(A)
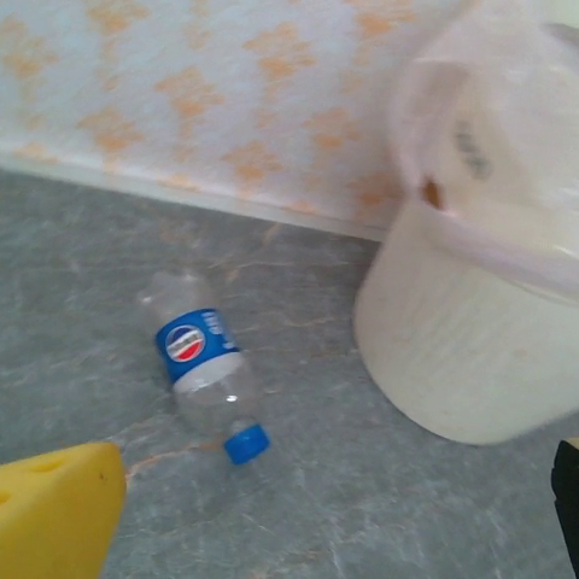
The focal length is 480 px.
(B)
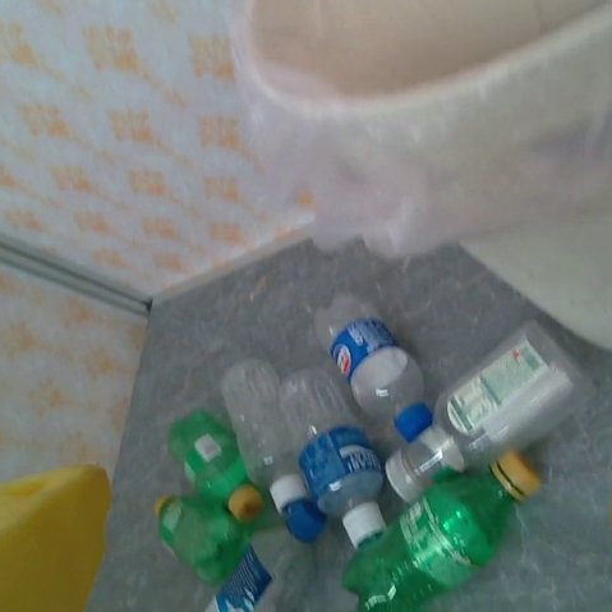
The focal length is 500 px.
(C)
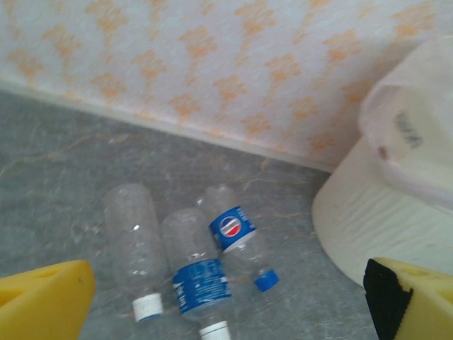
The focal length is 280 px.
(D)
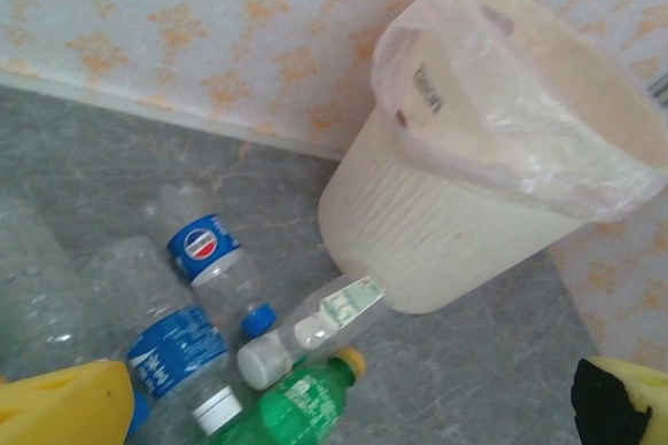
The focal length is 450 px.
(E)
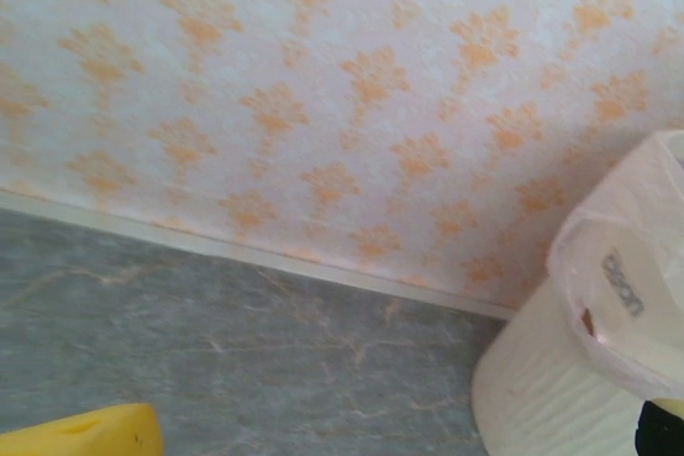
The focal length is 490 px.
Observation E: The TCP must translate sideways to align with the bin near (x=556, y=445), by 5.2 in to the right.
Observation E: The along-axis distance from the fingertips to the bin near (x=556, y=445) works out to 8.7 in.
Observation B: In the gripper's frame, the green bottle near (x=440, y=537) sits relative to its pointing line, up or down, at 8.3 in down.
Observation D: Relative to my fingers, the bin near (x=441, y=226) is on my right.
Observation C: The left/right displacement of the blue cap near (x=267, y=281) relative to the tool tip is 2.1 in to the right.
